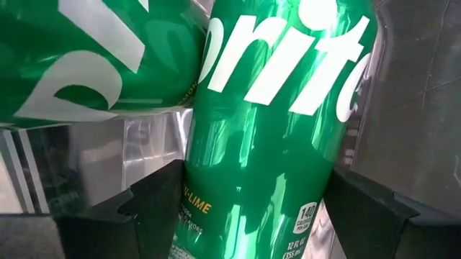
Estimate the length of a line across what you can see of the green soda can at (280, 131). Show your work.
Real size: about 5.5 cm
Edges: (193, 115), (340, 142)
Apparent size = sqrt((340 - 193)^2 + (142 - 115)^2) = 149 px
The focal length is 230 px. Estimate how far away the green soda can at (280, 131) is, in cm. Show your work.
Distance = focal length * real size / apparent size = 230 * 5.5 / 149 = 8.5 cm
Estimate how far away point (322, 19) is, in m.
0.068
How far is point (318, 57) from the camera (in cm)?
7.1
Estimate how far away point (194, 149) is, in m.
0.088
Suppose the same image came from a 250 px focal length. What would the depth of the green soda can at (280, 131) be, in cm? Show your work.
Distance = focal length * real size / apparent size = 250 * 5.5 / 149 = 9.2 cm
